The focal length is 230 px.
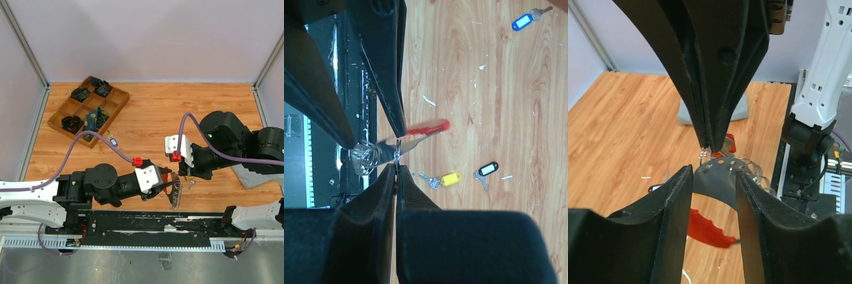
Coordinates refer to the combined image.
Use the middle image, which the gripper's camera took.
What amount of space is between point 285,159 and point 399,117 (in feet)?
1.396

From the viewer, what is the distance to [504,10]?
0.507 metres

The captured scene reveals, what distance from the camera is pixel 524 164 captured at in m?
0.547

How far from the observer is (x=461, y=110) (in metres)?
0.508

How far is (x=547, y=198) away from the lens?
0.565 metres

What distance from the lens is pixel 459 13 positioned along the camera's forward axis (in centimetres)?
49.0

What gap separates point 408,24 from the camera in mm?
472

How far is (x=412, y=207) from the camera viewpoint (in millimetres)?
81

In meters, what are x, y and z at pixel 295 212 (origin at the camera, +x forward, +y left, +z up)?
(0.032, 0.019, -0.010)

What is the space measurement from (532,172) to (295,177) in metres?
0.524

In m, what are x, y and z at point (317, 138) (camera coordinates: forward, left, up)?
(0.455, 0.223, 0.008)

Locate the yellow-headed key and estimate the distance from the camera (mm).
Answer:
[447, 179], 504 mm

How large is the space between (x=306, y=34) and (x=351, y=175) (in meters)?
0.394

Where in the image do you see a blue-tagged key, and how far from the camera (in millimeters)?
(522, 22), 513 millimeters

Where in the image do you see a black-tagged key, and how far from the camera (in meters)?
(486, 169), 0.525 meters

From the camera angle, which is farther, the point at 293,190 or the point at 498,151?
the point at 498,151

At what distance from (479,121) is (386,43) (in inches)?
17.62

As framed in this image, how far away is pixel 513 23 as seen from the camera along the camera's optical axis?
1.676ft

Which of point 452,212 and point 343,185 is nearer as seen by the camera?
point 452,212

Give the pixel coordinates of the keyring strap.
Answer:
[412, 144]

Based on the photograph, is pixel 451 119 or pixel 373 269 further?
pixel 451 119
